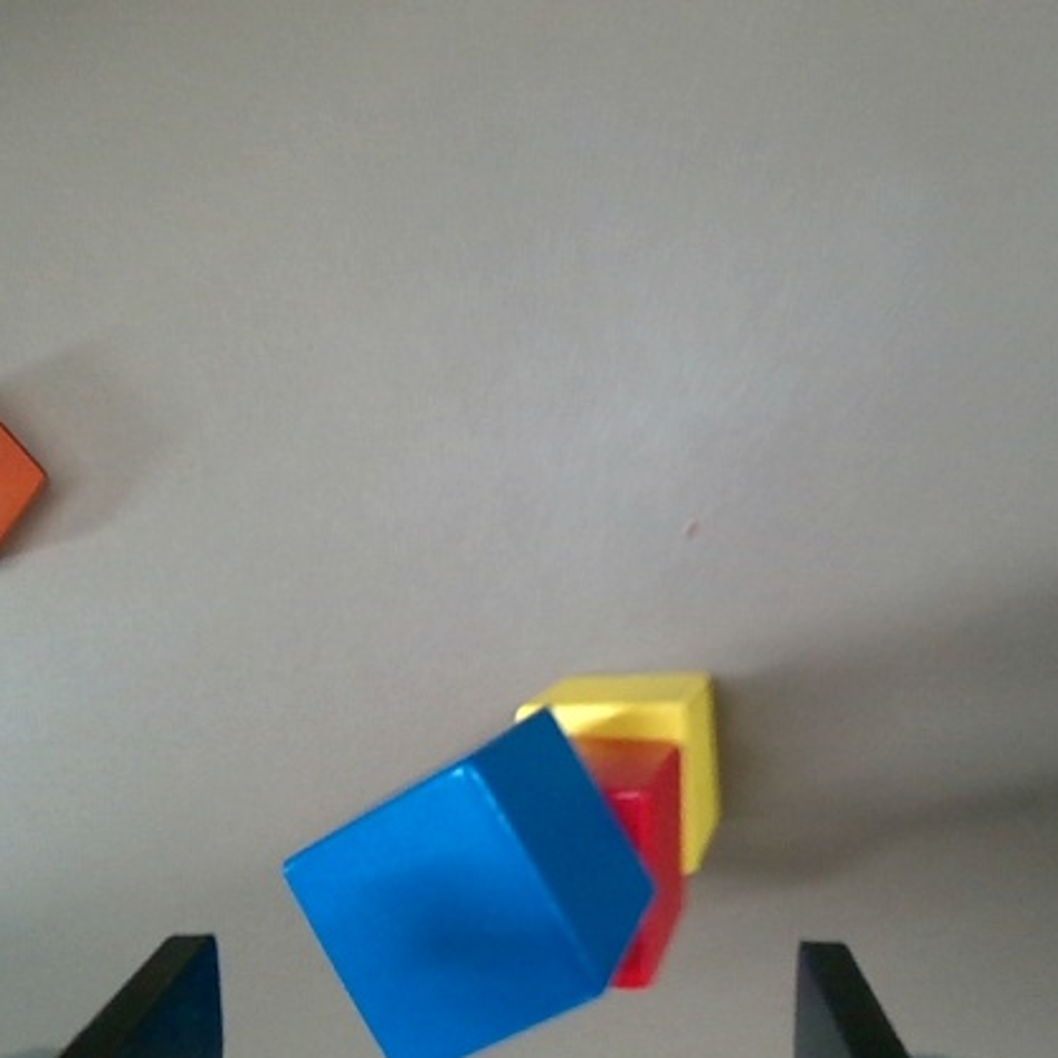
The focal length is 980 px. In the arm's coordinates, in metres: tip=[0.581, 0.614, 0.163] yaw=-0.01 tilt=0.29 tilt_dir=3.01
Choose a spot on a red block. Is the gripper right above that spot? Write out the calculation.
Red block: at (636, 773)
Going straight down, the gripper lands at: (534, 948)
Offset right in the image: about 0.004 m
Offset up in the image: about 0.016 m
Image right, in the arm's axes = (cos(yaw), sin(yaw)) = (cos(-0.01), sin(-0.01)) = (1.000, -0.010)
Image up, in the arm's axes = (-sin(yaw), cos(yaw)) = (0.010, 1.000)
Move = offset right * image right + offset up * image up = 0.004 * (1.000, -0.010) + 0.016 * (0.010, 1.000) = (0.004, 0.016) m
New position = tip + move = (0.581, 0.614) + (0.004, 0.016) = (0.585, 0.630) m
Distance to move = sqrt(0.004^2 + 0.016^2) = 0.016 m
Lined up (within 0.02 m)? 0.016 < 0.02, so yes
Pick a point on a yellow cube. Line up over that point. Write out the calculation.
Yellow cube: at (664, 707)
Going straight down, the gripper lands at: (534, 948)
Offset right in the image: about 0.003 m
Offset up in the image: about 0.024 m
Image right, in the arm's axes = (cos(yaw), sin(yaw)) = (cos(-0.01), sin(-0.01)) = (1.000, -0.010)
Image up, in the arm's axes = (-sin(yaw), cos(yaw)) = (0.010, 1.000)
Move = offset right * image right + offset up * image up = 0.003 * (1.000, -0.010) + 0.024 * (0.010, 1.000) = (0.003, 0.024) m
New position = tip + move = (0.581, 0.614) + (0.003, 0.024) = (0.584, 0.638) m
Distance to move = sqrt(0.003^2 + 0.024^2) = 0.024 m
Lined up before the move (within 0.02 m)? 0.024 >= 0.02, so no
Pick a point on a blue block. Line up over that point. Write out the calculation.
Blue block: at (472, 909)
Going straight down, the gripper lands at: (534, 948)
Offset right in the image: about -0.011 m
Offset up in the image: about 0.006 m
Image right, in the arm's axes = (cos(yaw), sin(yaw)) = (cos(-0.01), sin(-0.01)) = (1.000, -0.010)
Image up, in the arm's axes = (-sin(yaw), cos(yaw)) = (0.010, 1.000)
Move = offset right * image right + offset up * image up = -0.011 * (1.000, -0.010) + 0.006 * (0.010, 1.000) = (-0.011, 0.006) m
New position = tip + move = (0.581, 0.614) + (-0.011, 0.006) = (0.570, 0.620) m
Distance to move = sqrt((-0.011)^2 + 0.006^2) = 0.013 m
Lined up before the move (within 0.02 m)? 0.013 < 0.02, so yes
